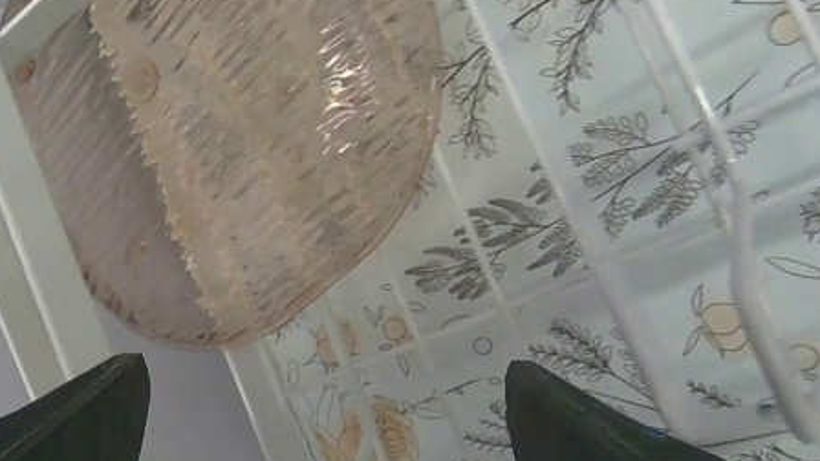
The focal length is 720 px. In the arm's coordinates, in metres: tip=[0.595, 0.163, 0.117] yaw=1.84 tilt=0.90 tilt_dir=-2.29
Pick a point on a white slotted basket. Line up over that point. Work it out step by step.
White slotted basket: at (672, 211)
Where the gripper would land: (496, 304)
Error right in the image ≈ 0.049 m
Error up in the image ≈ 0.031 m
Image right, in the arm's axes = (cos(yaw), sin(yaw)) = (cos(1.84), sin(1.84)) = (-0.266, 0.964)
Image up, in the arm's axes = (-sin(yaw), cos(yaw)) = (-0.964, -0.266)
Move = error right × image right + error up × image up = 0.049 × (-0.266, 0.964) + 0.031 × (-0.964, -0.266) = (-0.043, 0.039) m
Target = tip + move = (0.595, 0.163) + (-0.043, 0.039) = (0.552, 0.202) m
Length of the move = √((-0.043)² + 0.039²) = 0.058 m
Lined up before the move (within 0.02 m)? 0.058 ≥ 0.02, so no
